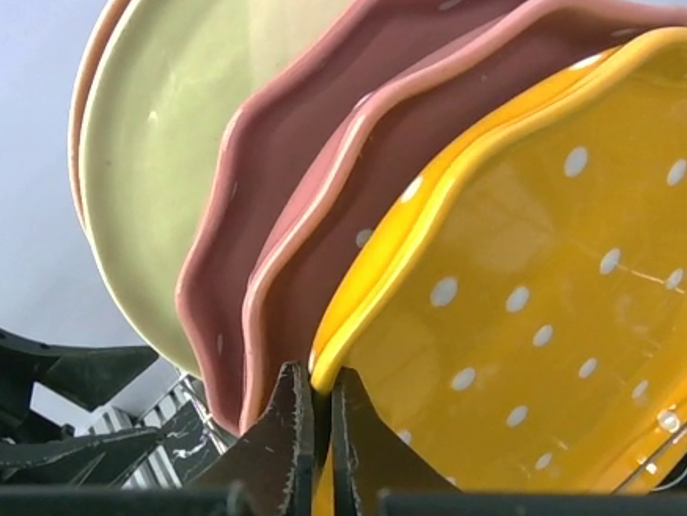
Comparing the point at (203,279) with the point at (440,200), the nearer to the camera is the point at (440,200).
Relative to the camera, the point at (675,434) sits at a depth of 0.232 m.
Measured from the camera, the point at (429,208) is 0.129 m away.
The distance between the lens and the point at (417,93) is 0.144 m.
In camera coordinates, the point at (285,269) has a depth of 0.148 m.
